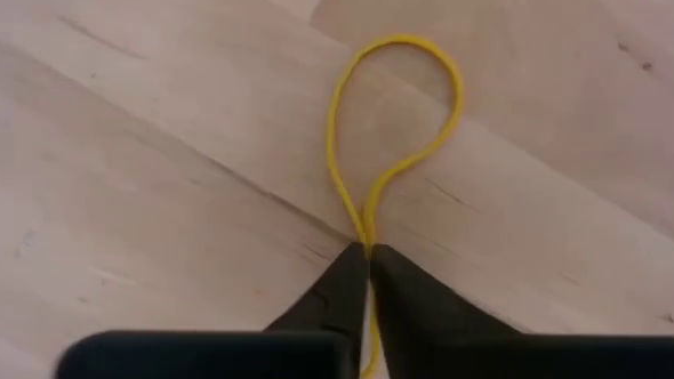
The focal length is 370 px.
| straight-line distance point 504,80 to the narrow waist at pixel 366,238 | 5.5 centimeters |
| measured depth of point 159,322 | 11.5 centimeters |
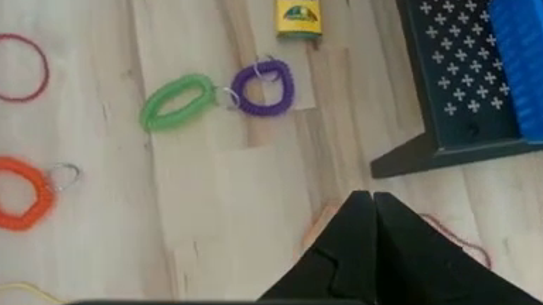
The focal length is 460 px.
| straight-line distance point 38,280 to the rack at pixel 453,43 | 32.2 centimeters |
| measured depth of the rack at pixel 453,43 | 26.1 centimeters |
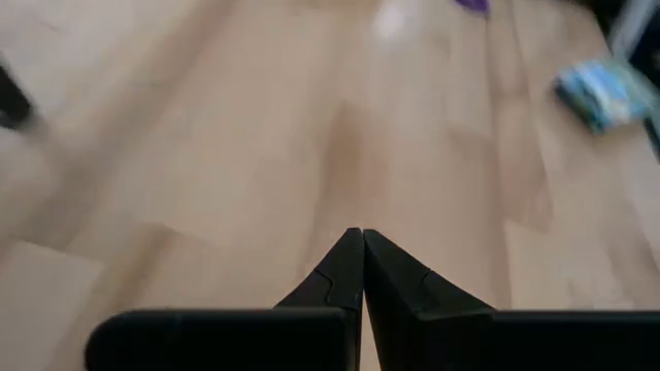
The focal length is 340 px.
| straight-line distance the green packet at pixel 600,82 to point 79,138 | 45.6 centimeters |
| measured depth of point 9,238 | 15.8 centimeters |
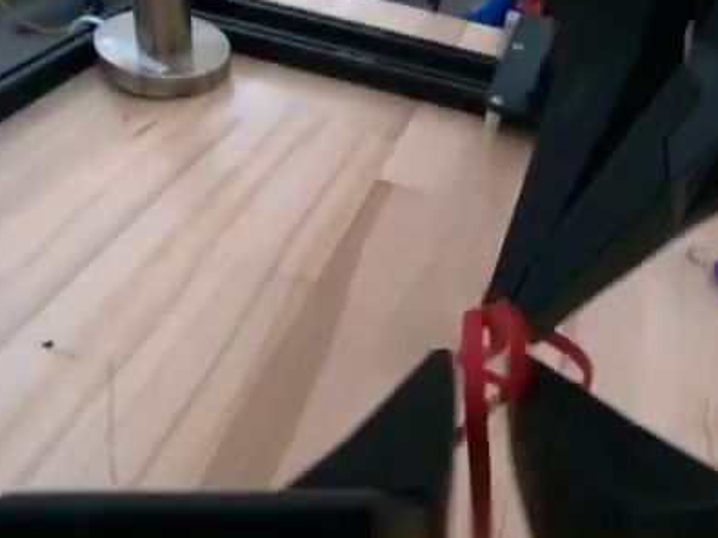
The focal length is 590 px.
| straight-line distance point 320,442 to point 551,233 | 18.9 centimeters |
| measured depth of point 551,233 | 10.0 centimeters |
